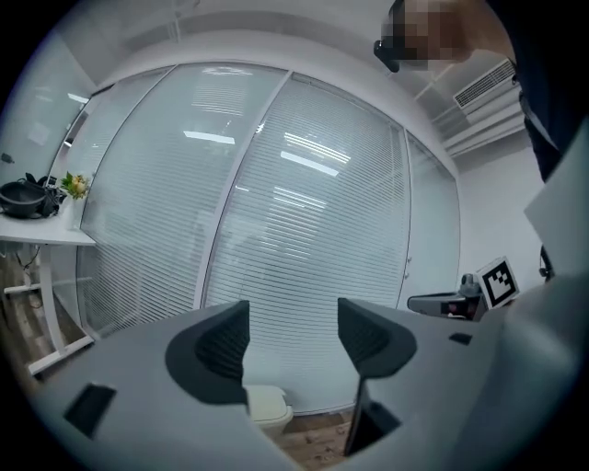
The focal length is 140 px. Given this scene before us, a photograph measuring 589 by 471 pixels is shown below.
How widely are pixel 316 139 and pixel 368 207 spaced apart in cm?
39.4

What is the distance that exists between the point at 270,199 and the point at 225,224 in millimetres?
185

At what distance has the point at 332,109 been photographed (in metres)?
0.588

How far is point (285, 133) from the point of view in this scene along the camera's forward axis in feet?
1.717

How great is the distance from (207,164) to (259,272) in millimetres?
459

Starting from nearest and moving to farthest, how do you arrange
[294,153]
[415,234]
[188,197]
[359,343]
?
[359,343] → [188,197] → [294,153] → [415,234]

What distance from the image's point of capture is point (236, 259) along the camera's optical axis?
46.1cm

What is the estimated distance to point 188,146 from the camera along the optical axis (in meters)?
0.428

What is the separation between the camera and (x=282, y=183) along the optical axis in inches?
20.05

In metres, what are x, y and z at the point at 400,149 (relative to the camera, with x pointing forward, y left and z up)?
(0.686, -0.687, 0.565)

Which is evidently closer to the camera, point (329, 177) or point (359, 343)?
point (359, 343)

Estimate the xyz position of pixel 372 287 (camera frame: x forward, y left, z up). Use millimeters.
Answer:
(574, -358, -238)

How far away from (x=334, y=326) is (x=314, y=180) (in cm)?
62.2

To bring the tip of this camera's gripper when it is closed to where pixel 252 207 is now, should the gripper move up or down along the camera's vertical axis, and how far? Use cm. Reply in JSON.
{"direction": "up", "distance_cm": 15.7}

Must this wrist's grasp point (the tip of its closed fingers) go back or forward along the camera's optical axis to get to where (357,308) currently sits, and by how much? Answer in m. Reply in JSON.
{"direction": "back", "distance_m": 0.043}

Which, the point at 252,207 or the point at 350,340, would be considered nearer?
the point at 350,340

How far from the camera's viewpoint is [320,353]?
1.673 ft

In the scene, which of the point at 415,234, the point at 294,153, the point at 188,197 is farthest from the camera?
the point at 415,234

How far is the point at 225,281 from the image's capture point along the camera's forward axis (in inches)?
17.62

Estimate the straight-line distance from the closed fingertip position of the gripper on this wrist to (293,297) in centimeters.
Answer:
42.5

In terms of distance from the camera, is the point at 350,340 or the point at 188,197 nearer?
the point at 350,340

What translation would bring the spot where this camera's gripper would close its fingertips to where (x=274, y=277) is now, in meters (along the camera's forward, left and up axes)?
(0.375, 0.081, -0.095)

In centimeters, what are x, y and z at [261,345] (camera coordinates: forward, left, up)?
(45.9, 13.1, -43.3)

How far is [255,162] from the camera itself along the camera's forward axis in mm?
491

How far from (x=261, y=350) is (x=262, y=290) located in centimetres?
26.3

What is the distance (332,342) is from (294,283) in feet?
1.147

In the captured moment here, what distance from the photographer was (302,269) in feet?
1.667
